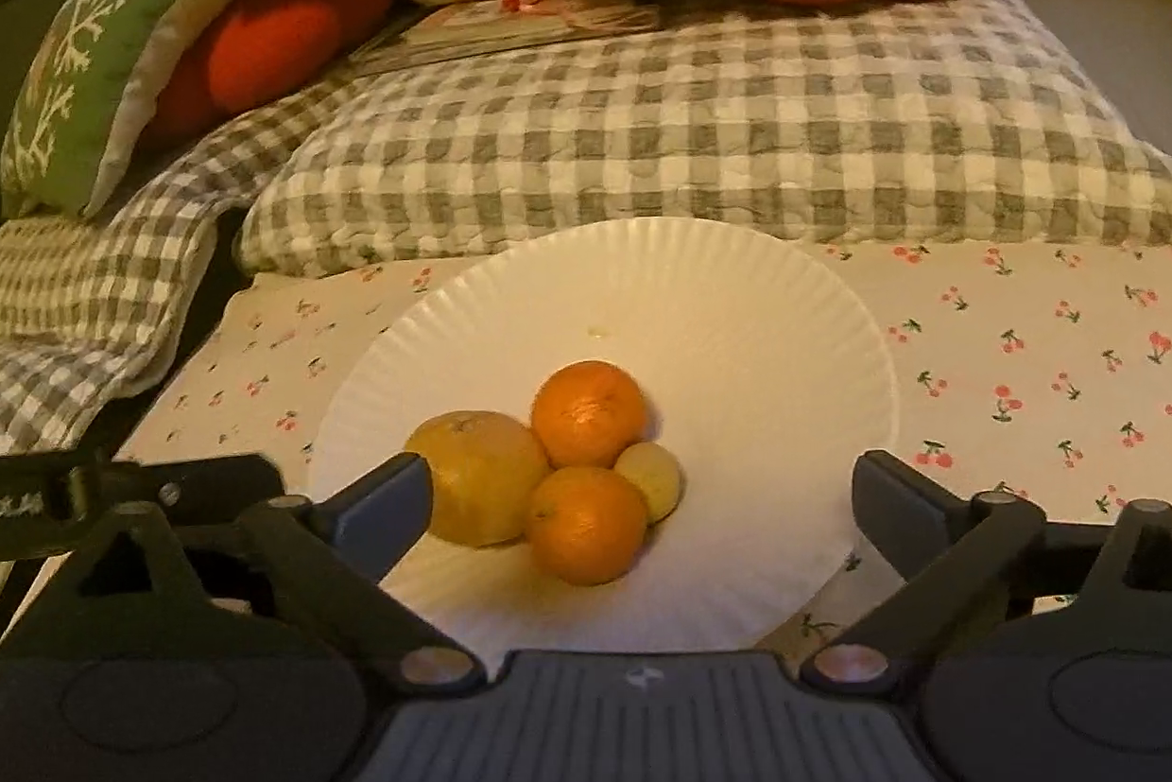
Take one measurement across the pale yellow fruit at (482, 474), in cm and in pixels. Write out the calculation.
Real size ≈ 4.5 cm
Endpoints: (464, 411), (502, 542)
Size in pixels = √((502 − 464)² + (542 − 411)²) = 136 px
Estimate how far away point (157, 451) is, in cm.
32.5
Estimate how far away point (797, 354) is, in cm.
25.2
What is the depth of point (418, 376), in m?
0.28
